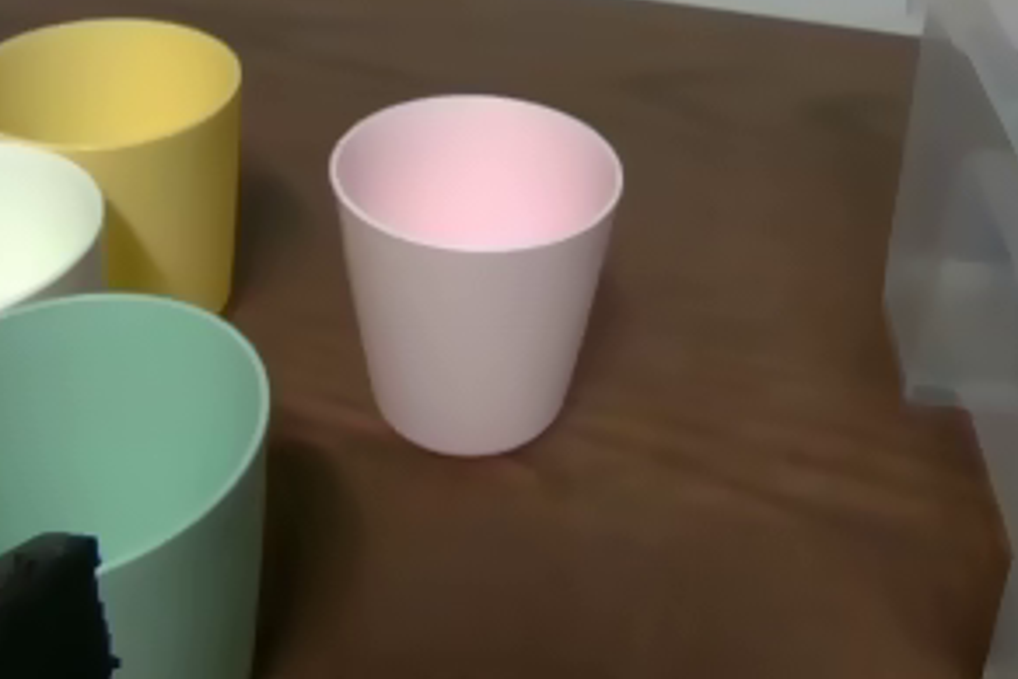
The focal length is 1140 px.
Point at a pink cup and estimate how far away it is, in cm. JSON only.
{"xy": [474, 180], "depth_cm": 34.2}
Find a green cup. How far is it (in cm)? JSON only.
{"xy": [71, 421], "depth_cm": 25.4}
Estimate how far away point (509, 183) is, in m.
0.341
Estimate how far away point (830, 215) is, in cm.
45.9
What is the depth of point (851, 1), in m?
0.605
